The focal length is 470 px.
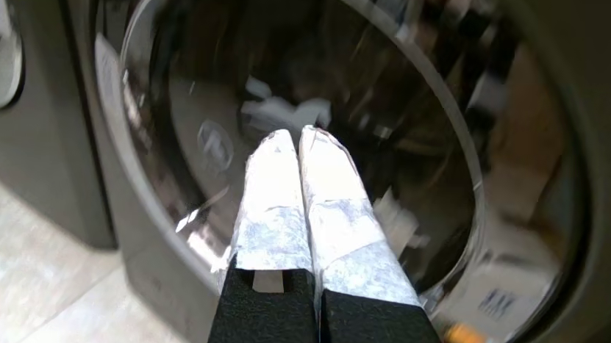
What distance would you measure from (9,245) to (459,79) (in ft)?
3.394

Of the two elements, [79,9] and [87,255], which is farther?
[87,255]

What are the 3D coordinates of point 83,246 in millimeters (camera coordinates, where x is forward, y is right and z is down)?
(1004, -487, 164)

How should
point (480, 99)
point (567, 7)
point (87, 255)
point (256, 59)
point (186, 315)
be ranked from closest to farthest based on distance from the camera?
point (567, 7)
point (480, 99)
point (256, 59)
point (186, 315)
point (87, 255)

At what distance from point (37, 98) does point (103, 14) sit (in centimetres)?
31.8

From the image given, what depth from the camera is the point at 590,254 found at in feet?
1.152

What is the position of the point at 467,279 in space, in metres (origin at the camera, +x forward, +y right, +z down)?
(0.418, 0.135, 0.091)

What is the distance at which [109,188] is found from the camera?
2.308ft

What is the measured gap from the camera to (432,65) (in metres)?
0.328

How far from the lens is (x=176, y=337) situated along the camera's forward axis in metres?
0.890

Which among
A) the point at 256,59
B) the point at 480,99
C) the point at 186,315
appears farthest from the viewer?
the point at 186,315

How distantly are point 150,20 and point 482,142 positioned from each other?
317 millimetres

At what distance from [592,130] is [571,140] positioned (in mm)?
14

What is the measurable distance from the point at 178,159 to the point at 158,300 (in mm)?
382

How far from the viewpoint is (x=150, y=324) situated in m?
0.912

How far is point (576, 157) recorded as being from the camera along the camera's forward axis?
316mm

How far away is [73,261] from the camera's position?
97.7cm

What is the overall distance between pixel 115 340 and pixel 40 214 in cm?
34.8

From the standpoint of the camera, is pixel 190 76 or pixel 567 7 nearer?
pixel 567 7

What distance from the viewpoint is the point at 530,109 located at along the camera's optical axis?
1.028ft

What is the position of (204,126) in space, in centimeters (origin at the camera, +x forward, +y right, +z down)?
(49.6, -10.7, -4.8)

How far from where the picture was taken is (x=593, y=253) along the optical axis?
349mm

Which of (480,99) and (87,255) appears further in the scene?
(87,255)
